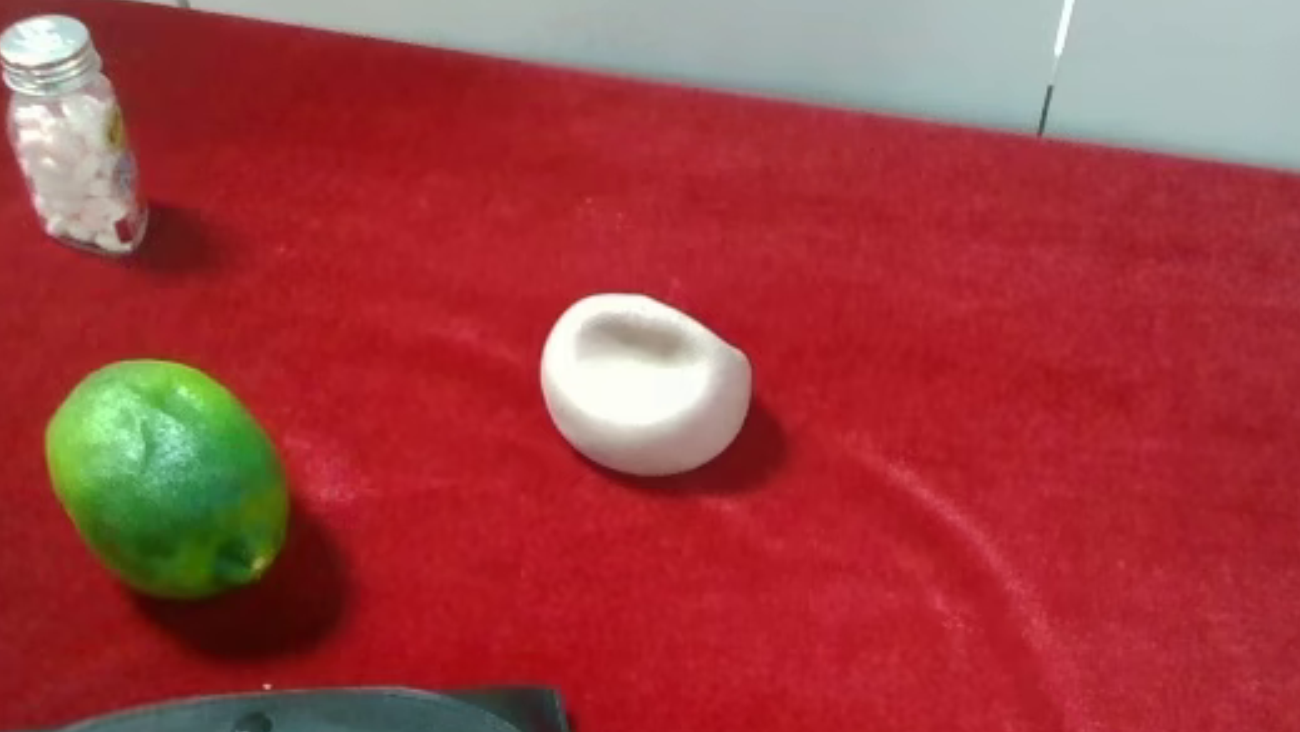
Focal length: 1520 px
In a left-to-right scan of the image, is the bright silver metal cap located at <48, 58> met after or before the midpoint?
before
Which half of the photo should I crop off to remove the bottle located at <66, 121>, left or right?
left
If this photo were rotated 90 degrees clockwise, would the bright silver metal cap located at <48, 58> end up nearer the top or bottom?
top
